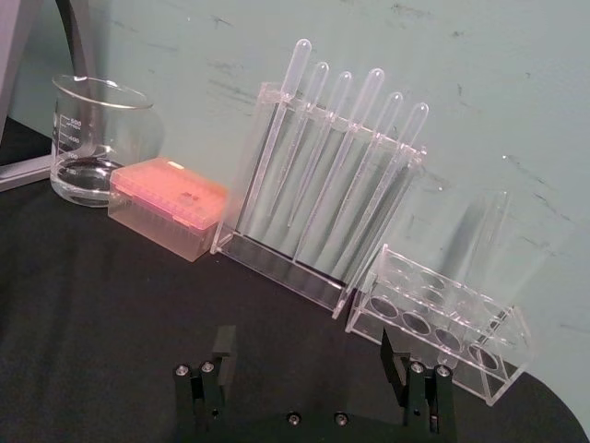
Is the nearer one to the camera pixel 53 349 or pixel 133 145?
pixel 53 349

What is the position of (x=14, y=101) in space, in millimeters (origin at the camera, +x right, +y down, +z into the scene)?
(-382, -164, 494)

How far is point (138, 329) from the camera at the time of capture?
11.00 inches

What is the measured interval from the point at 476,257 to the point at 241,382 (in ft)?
0.890

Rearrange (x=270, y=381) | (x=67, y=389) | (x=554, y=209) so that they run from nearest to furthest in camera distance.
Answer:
(x=67, y=389), (x=270, y=381), (x=554, y=209)

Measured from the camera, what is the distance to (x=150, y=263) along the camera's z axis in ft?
1.143

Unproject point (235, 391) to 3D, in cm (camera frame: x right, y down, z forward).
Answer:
(-4.2, 12.4, 26.4)

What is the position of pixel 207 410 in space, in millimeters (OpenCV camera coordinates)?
(-29, 64, 122)

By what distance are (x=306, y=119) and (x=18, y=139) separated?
1.234ft

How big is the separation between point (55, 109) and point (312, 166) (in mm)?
263

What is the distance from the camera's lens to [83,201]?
1.266ft

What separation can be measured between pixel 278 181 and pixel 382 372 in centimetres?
22.7

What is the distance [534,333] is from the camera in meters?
0.392

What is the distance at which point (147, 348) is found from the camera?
26.8 centimetres

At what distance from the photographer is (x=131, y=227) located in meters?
0.384

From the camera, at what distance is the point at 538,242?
0.358 meters

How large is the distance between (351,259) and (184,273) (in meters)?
0.190

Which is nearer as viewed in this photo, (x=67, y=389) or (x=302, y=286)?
(x=67, y=389)

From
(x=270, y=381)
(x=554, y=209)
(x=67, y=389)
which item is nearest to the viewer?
(x=67, y=389)

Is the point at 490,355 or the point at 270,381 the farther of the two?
the point at 490,355

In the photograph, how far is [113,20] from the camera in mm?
411

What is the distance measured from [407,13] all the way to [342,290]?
28.7 centimetres

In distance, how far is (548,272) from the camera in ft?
1.198
